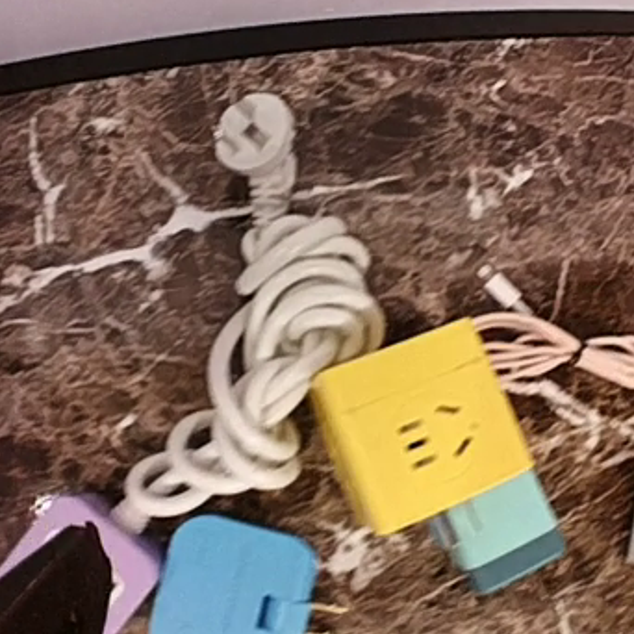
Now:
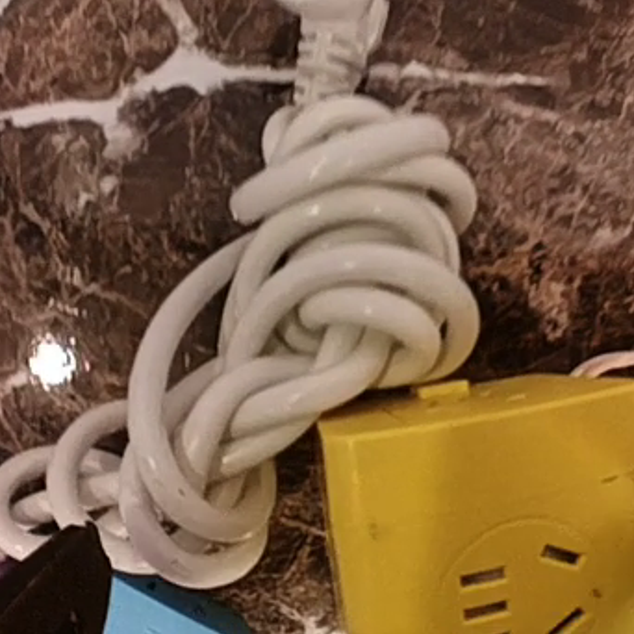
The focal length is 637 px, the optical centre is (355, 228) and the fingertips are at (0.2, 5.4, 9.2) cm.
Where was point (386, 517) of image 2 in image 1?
[352, 404]
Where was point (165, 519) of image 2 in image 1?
[248, 455]
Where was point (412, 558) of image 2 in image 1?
[370, 423]
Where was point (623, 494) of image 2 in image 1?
[472, 372]
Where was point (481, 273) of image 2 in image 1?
[383, 297]
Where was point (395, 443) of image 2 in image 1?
[348, 369]
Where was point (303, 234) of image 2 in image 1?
[280, 291]
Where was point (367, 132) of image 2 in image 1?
[300, 232]
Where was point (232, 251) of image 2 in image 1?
[242, 312]
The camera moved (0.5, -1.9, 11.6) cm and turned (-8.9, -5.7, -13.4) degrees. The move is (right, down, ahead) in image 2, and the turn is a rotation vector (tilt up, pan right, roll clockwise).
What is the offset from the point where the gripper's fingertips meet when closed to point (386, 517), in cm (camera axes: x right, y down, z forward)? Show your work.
Match in image 1: (352, 404)
Lens distortion: noticeable, but triangulation still works here
With the camera's turn undone = (352, 404) rotated by (8.9, 5.7, 13.4) degrees = (386, 304)
Shift in y = 304 - 517 = -213 px
Pixels from centre = 304 - 228 = 76 px
Depth = (focal length · move down - pixels from centre · move ahead) / shift = (637 · (-1.9) - 76 · 11.6) / (-213) = (-1210.3 - 881.6) / (-213) = -2091.9 / (-213) = 9.8 cm
Right of the camera ≈ 0.5 cm
Down from the camera ≈ 4.8 cm
From the fingertips = (right, down, depth) - fingertips = (0.5, 4.8, 9.8) - (0.2, 5.4, 9.2) = (0.3, -0.6, 0.6) cm
Is that point where the fingertips would close? maybe
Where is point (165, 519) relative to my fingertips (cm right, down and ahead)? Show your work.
Match in image 1: (248, 455)
Lens distortion: noticeable, but triangulation still works here
With the camera's turn undone = (248, 455) rotated by (8.9, 5.7, 13.4) degrees = (279, 325)
Shift in y = 325 - 519 = -194 px
Pixels from centre = 325 - 228 = 97 px
Depth = (focal length · move down - pixels from centre · move ahead) / shift = (637 · (-1.9) - 97 · 11.6) / (-194) = (-1210.3 - 1125.2) / (-194) = -2335.5 / (-194) = 12.0 cm
Right of the camera ≈ -4.0 cm
Down from the camera ≈ 6.1 cm
From the fingertips = (right, down, depth) - fingertips = (-4.0, 6.1, 12.0) - (0.2, 5.4, 9.2) = (-4.2, 0.7, 2.8) cm
Is that point where the fingertips would close? no
